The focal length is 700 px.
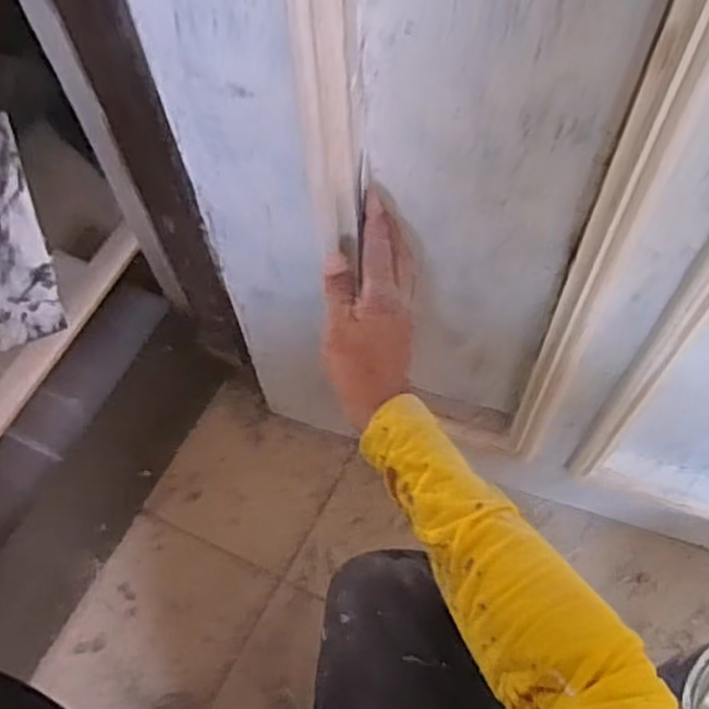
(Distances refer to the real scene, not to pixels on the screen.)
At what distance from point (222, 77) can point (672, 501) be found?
1.790ft

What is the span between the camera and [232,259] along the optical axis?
0.650 meters

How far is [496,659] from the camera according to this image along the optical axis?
0.378 m

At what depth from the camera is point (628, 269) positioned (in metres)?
0.473

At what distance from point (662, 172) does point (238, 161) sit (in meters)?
0.291

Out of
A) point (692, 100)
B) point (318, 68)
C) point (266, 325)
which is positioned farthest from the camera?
point (266, 325)

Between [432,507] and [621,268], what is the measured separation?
201mm

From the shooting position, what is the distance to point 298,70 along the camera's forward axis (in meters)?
0.446

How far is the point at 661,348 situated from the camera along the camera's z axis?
50.6 cm

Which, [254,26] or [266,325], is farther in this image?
[266,325]

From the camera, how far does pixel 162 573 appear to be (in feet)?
2.640

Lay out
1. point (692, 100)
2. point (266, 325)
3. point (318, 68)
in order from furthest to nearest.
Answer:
point (266, 325)
point (318, 68)
point (692, 100)

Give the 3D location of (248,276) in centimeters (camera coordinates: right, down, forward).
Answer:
(-9.0, -5.4, 66.4)

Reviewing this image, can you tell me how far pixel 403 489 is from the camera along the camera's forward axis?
45.4 cm

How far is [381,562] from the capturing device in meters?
0.518

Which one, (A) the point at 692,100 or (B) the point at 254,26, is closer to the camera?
(A) the point at 692,100

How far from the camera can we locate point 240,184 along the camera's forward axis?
572 millimetres

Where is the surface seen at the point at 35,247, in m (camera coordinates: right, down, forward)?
(-0.171, -0.048, 0.424)

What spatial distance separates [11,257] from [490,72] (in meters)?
0.280

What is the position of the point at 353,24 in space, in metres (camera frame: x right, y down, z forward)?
(0.004, -0.170, 0.448)

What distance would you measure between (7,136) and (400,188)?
9.92 inches

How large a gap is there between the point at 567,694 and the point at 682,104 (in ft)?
0.998
